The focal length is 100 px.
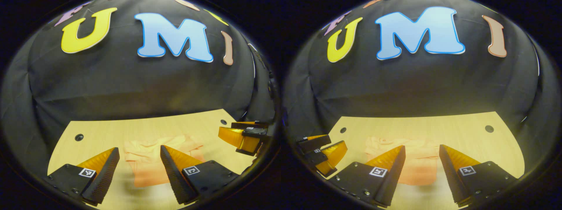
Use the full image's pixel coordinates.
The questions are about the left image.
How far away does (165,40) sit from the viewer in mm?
354

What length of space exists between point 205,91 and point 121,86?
0.557 m

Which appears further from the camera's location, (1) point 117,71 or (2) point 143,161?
(1) point 117,71

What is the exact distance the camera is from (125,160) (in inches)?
13.47

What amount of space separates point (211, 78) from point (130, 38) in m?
0.578

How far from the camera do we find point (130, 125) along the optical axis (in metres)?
0.549

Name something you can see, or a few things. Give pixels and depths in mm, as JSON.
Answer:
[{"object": "peach shirt", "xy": [147, 166], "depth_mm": 311}]

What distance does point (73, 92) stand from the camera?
0.494m

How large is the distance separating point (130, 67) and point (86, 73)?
0.262 m

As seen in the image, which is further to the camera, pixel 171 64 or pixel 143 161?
pixel 171 64

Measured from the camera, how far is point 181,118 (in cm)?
57.5

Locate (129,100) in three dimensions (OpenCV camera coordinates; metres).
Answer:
(-0.064, -0.027, 0.553)

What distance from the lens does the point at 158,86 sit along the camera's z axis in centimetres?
52.6

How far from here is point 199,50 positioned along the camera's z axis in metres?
0.358

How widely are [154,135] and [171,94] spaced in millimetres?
294

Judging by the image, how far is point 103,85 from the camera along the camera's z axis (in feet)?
1.634

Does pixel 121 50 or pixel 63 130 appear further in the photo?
pixel 63 130

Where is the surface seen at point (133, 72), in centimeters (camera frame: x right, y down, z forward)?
(-3.8, -20.2, 47.9)
